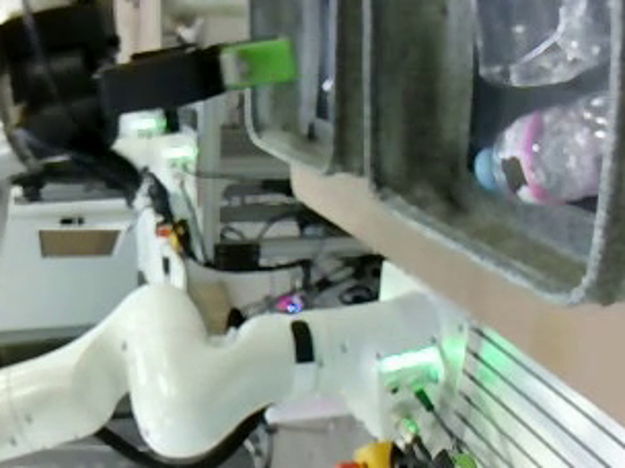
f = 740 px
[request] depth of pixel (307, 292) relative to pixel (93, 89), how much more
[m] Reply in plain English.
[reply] The depth of pixel (307, 292) exceeds that of pixel (93, 89) by 2.308 metres.
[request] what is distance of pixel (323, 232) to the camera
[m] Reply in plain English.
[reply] The camera's distance to pixel (323, 232) comes out to 2.608 metres.
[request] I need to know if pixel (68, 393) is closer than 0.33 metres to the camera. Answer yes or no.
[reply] no
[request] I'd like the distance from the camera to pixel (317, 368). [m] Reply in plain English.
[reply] The range from the camera to pixel (317, 368) is 0.904 metres.
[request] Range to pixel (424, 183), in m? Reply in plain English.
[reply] Relative to the camera, pixel (424, 183) sits at a depth of 0.625 metres.
